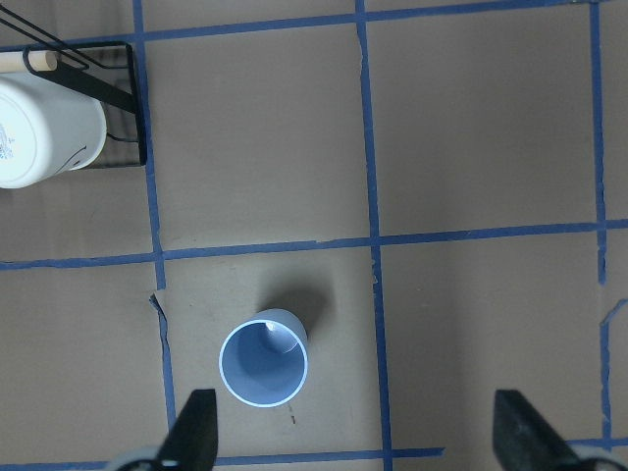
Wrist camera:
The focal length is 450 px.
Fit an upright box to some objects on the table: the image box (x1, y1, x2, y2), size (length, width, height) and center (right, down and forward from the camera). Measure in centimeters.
- blue plastic cup: [219, 309, 308, 407], [8.2, 7.6, 10.2], [-4.4, 10.9, 45.4] cm

